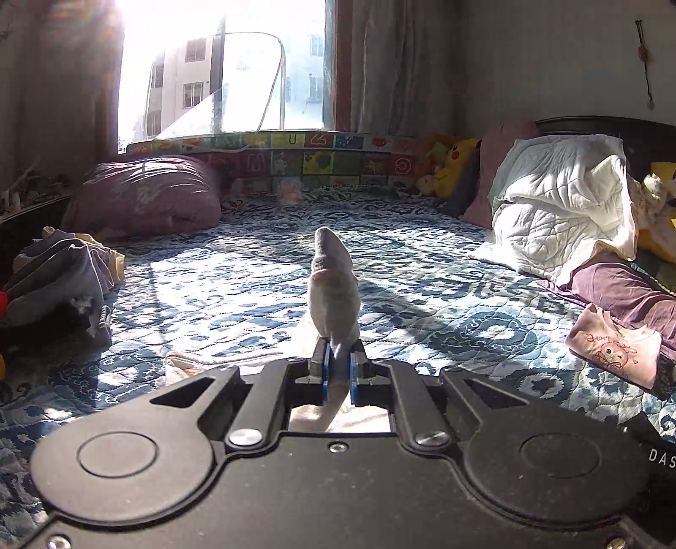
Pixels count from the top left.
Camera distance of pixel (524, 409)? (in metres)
0.066
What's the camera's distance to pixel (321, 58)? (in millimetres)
1553
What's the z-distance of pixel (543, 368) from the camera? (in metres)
0.392
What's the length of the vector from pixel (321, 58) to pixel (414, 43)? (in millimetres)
567
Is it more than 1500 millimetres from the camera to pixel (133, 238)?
No
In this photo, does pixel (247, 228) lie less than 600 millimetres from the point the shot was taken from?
No
